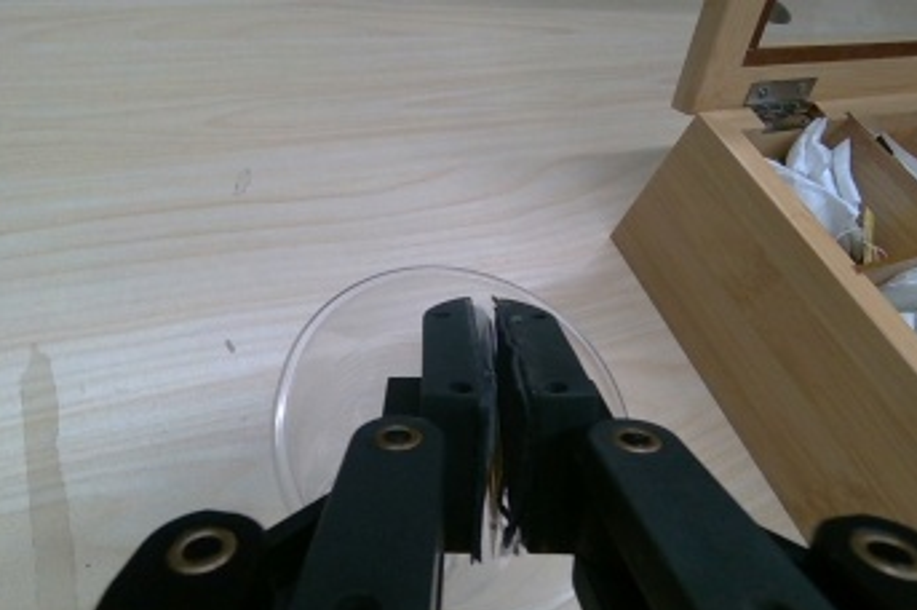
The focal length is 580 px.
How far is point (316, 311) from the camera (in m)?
0.23
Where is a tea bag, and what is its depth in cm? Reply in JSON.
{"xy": [912, 287], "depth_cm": 20.7}
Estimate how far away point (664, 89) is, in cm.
37.0
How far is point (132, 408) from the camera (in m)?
0.19
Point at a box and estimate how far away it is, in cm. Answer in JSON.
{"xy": [870, 437], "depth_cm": 18.9}
